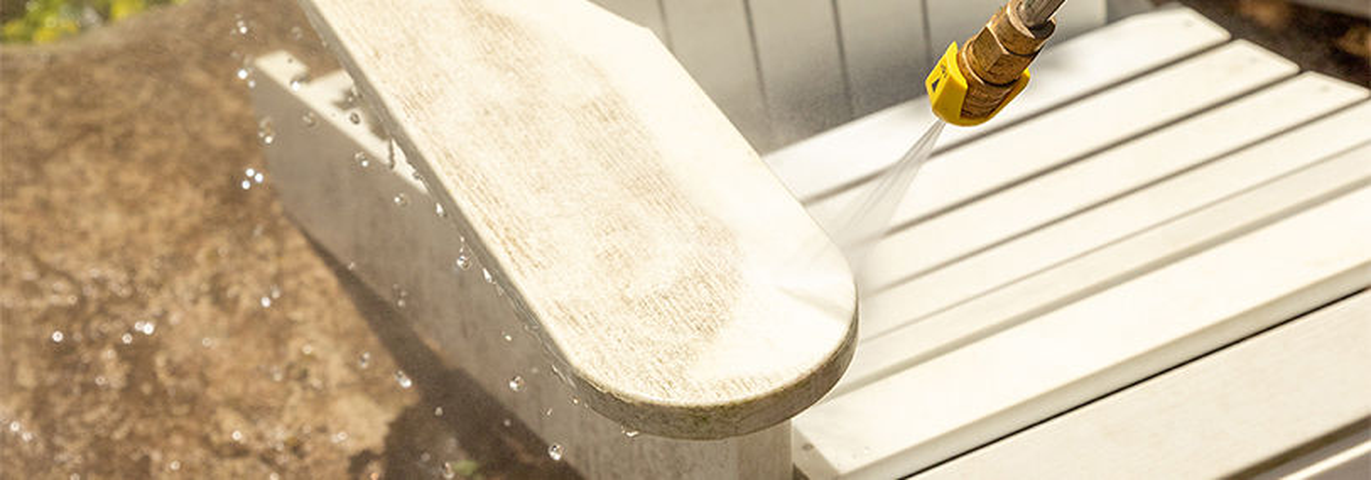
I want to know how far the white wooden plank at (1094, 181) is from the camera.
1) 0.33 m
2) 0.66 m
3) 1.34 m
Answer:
3
